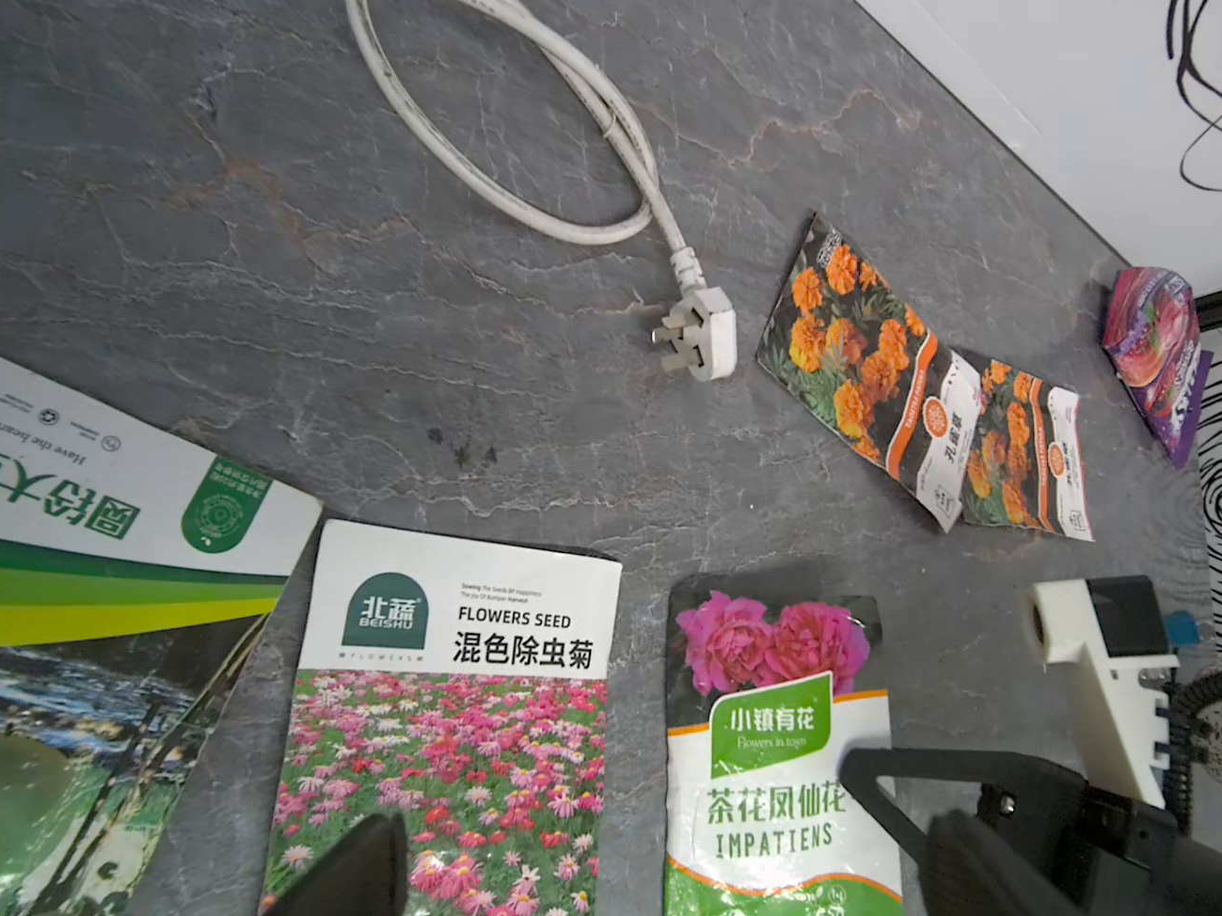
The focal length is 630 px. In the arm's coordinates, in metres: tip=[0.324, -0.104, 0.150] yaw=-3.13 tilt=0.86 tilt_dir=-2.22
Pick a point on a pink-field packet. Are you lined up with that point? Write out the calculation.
Pink-field packet: pixel (451, 699)
Going straight down, the gripper lands at: (413, 702)
Offset right in the picture ~ 0.012 m
Offset up in the picture ~ 0.000 m
Picture right, in the arm's axes = (cos(yaw), sin(yaw)) = (cos(-3.13), sin(-3.13)) = (-1.000, -0.012)
Picture up, in the arm's axes = (-sin(yaw), cos(yaw)) = (0.012, -1.000)
Move = offset right * picture right + offset up * picture up = 0.012 * (-1.000, -0.012) + 0.000 * (0.012, -1.000) = (-0.012, 0.000) m
New position = tip + move = (0.324, -0.104) + (-0.012, 0.000) = (0.312, -0.104) m
Length of the move = sqrt((-0.012)**2 + 0.000**2) = 0.012 m
Lined up (within 0.02 m)? 0.012 < 0.02, so yes
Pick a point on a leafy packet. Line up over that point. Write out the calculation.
Leafy packet: pixel (783, 863)
Going straight down, the gripper lands at: (413, 702)
Offset right in the picture ~ 0.148 m
Offset up in the picture ~ -0.073 m
Picture right, in the arm's axes = (cos(yaw), sin(yaw)) = (cos(-3.13), sin(-3.13)) = (-1.000, -0.012)
Picture up, in the arm's axes = (-sin(yaw), cos(yaw)) = (0.012, -1.000)
Move = offset right * picture right + offset up * picture up = 0.148 * (-1.000, -0.012) + (-0.073) * (0.012, -1.000) = (-0.149, 0.071) m
New position = tip + move = (0.324, -0.104) + (-0.149, 0.071) = (0.175, -0.033) m
Length of the move = sqrt((-0.149)**2 + 0.071**2) = 0.165 m
Lined up before moving (within 0.02 m)? 0.165 >= 0.02, so no
